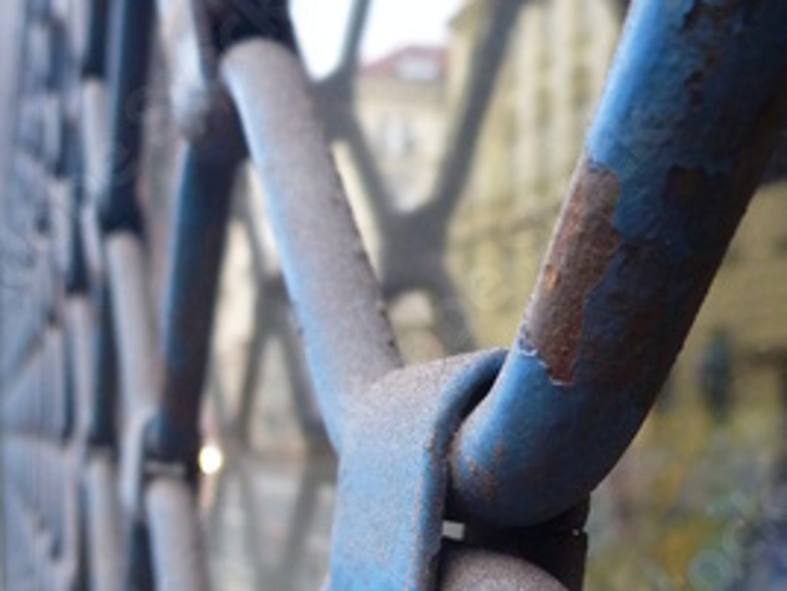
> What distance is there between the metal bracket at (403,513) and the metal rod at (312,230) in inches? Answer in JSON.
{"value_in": 3.8}
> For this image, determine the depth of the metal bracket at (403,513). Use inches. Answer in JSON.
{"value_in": 8.2}
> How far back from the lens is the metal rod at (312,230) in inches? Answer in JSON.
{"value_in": 11.5}
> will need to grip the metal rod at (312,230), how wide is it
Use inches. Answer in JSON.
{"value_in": 0.5}
